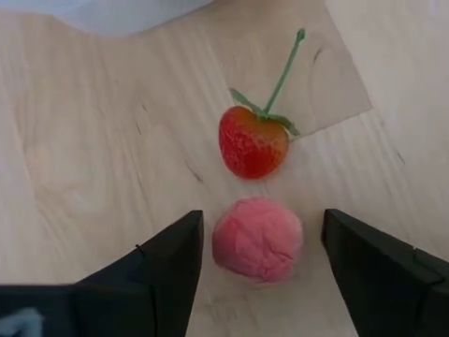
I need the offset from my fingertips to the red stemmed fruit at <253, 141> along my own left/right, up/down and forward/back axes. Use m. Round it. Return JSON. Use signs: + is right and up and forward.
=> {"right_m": 0.00, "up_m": 0.03, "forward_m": 0.00}
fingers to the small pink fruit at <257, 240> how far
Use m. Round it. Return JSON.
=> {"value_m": 0.02}
